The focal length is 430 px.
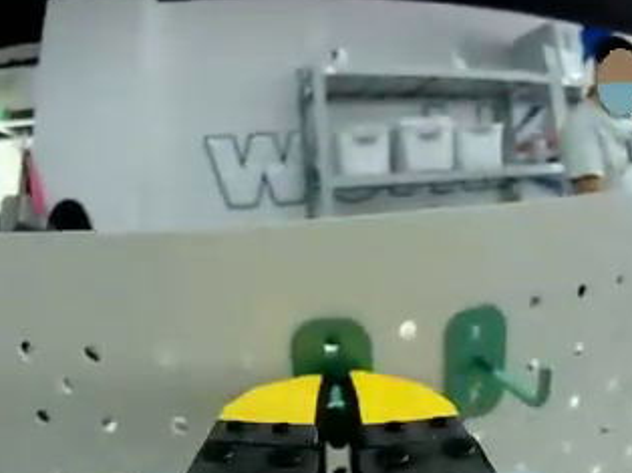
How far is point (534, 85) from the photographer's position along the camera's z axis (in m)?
2.261

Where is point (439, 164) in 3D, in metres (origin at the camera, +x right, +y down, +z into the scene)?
(0.645, -0.368, 2.141)

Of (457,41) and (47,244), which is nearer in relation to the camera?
(47,244)

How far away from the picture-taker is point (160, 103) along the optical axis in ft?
7.909

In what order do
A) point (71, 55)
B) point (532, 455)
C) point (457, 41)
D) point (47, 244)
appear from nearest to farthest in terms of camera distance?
1. point (47, 244)
2. point (532, 455)
3. point (71, 55)
4. point (457, 41)

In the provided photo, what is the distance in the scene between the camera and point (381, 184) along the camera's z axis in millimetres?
2102

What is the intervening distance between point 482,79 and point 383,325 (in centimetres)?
242.5

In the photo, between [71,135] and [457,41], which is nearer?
[71,135]

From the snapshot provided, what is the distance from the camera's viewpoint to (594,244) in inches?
5.83

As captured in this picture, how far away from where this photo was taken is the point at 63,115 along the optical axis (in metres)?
2.277

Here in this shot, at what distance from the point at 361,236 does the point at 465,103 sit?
2733 mm

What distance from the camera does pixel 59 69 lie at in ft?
7.420

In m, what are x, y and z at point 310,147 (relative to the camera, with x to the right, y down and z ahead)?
(-0.031, -0.522, 2.493)

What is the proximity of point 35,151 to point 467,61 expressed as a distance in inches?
115.85

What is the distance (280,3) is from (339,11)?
0.390 m

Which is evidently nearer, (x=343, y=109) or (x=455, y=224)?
(x=455, y=224)

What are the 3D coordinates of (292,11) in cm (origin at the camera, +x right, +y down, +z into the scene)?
(-15.8, -144.1, 248.0)

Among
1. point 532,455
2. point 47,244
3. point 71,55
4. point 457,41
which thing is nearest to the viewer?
point 47,244

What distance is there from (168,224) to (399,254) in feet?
8.145

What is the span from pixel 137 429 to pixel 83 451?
0.026 m

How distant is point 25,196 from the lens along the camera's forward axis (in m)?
1.874

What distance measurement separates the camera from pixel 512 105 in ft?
8.460

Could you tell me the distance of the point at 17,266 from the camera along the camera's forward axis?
0.381ft
